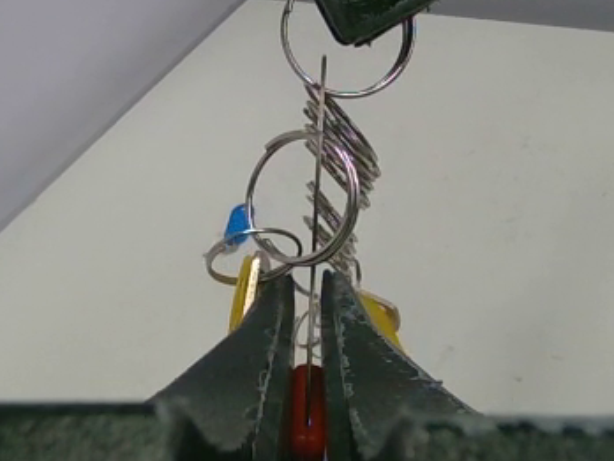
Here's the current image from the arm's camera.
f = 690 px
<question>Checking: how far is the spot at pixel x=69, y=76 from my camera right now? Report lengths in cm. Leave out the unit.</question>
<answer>75.0</answer>
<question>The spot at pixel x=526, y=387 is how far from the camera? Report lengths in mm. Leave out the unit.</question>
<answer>447</answer>
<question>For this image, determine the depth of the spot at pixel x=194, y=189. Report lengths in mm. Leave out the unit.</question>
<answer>667</answer>
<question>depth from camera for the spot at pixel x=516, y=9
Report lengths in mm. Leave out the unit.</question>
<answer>780</answer>
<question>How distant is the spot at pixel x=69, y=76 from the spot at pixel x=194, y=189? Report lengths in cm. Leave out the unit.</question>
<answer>21.5</answer>
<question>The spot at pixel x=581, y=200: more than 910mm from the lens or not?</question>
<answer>No</answer>
